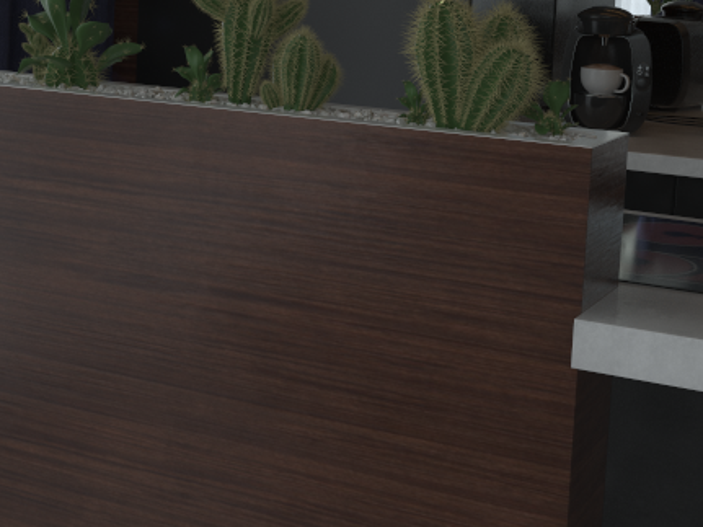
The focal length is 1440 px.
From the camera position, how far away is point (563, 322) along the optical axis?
1.80 m

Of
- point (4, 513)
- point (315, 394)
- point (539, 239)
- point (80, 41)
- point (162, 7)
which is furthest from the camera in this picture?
point (162, 7)

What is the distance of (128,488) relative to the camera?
6.98ft

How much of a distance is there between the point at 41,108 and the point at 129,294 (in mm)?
303

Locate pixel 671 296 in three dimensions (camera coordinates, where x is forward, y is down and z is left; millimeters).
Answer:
(1911, 39, -410)

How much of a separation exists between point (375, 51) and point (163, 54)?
0.61 metres

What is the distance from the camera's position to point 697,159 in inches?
126

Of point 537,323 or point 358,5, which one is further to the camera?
point 358,5

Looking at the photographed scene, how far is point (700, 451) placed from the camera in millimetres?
1947

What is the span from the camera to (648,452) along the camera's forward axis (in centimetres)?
197

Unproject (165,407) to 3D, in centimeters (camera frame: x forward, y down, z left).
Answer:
(208, 20, 27)

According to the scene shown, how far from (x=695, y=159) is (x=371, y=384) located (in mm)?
1500

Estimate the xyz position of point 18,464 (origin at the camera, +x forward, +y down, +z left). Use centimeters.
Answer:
(221, 30, 51)

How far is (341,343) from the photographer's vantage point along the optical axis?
1938mm

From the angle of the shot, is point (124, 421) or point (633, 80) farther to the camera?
point (633, 80)

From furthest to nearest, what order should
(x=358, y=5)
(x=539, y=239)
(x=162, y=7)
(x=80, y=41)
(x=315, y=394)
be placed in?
(x=162, y=7)
(x=358, y=5)
(x=80, y=41)
(x=315, y=394)
(x=539, y=239)

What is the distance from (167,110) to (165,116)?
0.03 ft

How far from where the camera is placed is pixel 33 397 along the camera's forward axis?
2175 mm

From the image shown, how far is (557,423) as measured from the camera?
1831 mm

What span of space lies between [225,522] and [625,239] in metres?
0.74

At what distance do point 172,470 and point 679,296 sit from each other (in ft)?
2.45

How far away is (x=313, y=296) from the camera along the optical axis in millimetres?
1943

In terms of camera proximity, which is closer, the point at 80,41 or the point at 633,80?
the point at 80,41
